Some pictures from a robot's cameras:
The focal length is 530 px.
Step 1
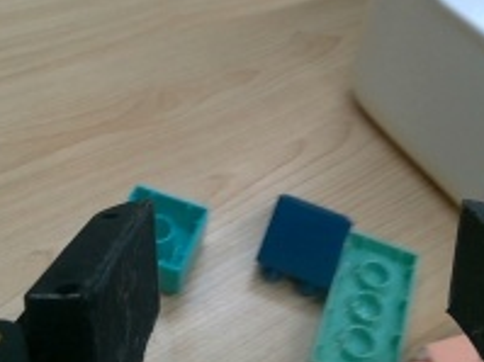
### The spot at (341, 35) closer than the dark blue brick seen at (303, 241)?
no

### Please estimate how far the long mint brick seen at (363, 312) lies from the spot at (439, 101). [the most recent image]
They're about 3.9 inches apart.

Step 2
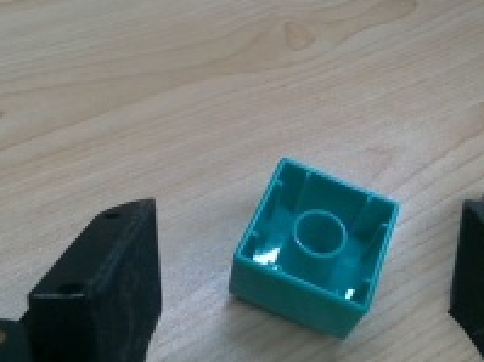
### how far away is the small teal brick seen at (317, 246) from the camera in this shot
5.1 inches.

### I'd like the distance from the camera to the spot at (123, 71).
I'd estimate 7.0 inches.

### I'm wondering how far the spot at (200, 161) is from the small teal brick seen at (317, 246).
Best guess: 1.9 inches.

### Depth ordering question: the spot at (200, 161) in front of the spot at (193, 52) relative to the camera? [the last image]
yes

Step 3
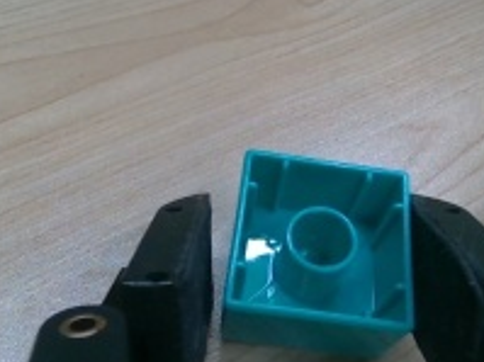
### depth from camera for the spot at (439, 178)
Its depth is about 5.1 inches.

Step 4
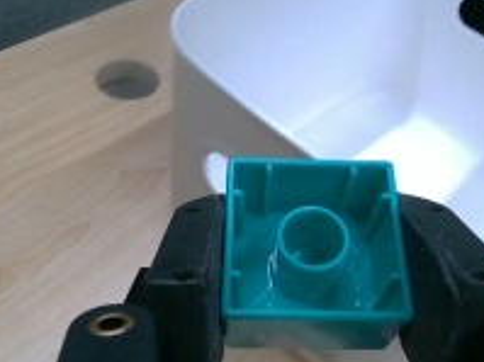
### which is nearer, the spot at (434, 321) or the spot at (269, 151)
Pretty sure it's the spot at (434, 321).

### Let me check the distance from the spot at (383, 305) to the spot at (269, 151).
The distance is about 4.6 inches.

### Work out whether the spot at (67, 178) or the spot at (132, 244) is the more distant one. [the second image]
The spot at (67, 178) is farther.

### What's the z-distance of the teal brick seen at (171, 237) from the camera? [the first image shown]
It's roughly 8.0 inches from the lens.

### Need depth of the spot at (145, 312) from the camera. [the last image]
Its depth is about 2.8 inches.

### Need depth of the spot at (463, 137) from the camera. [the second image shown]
Looks like 7.0 inches.

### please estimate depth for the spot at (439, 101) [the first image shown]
Depth: 9.2 inches.

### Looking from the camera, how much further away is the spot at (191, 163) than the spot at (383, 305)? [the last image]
6.5 inches, approximately.

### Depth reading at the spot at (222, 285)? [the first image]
8.5 inches.

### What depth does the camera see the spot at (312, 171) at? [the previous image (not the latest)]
About 3.7 inches from the camera.

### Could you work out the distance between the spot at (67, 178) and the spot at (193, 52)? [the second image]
Close to 2.6 inches.

